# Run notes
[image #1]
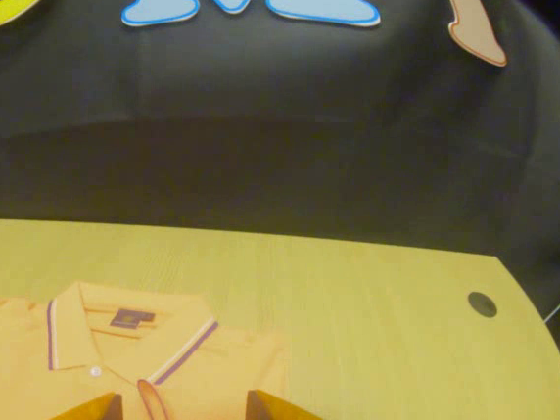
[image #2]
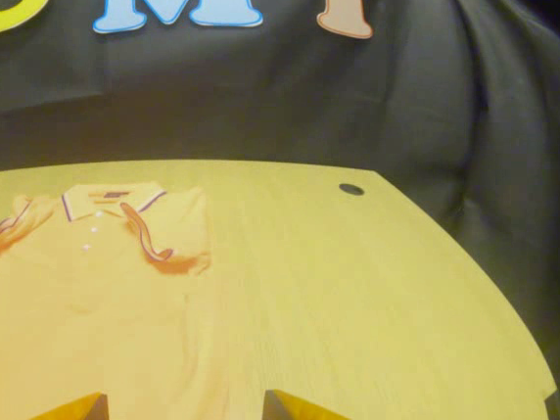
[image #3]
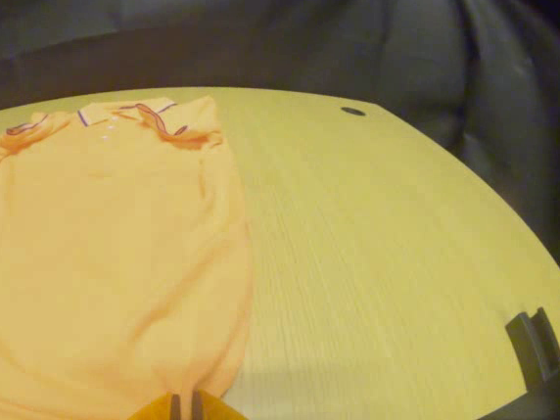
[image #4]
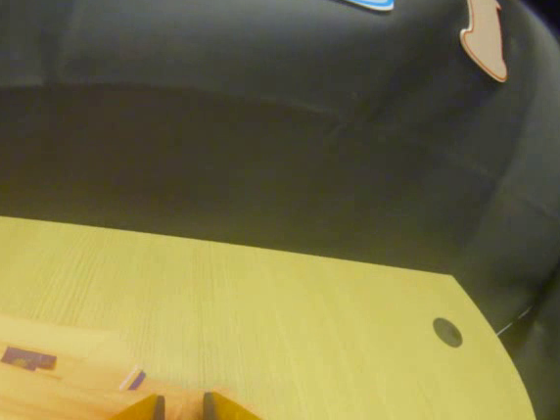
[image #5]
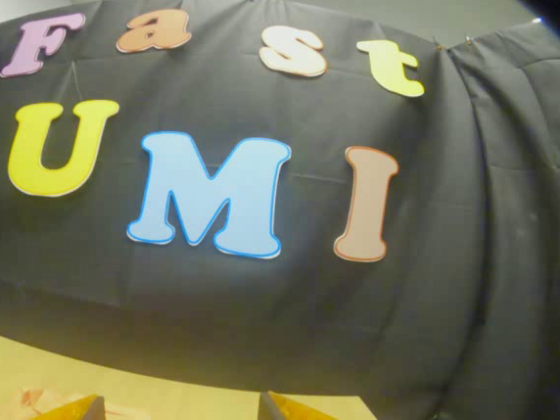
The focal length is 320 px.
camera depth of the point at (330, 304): 0.688 meters
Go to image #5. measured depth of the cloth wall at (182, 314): 0.624 meters
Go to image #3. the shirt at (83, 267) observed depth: 0.184 meters
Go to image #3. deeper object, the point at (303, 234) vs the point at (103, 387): The point at (303, 234)
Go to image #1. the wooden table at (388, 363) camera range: 0.260 meters
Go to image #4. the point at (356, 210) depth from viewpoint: 0.394 meters
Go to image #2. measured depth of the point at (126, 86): 0.571 meters
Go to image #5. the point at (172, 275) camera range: 0.634 meters
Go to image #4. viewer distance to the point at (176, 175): 0.317 meters
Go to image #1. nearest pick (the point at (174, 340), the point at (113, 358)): The point at (113, 358)
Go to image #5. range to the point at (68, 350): 0.551 meters
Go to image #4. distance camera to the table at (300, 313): 0.287 meters
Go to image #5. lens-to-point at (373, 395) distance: 0.676 meters
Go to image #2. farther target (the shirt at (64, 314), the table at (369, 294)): The table
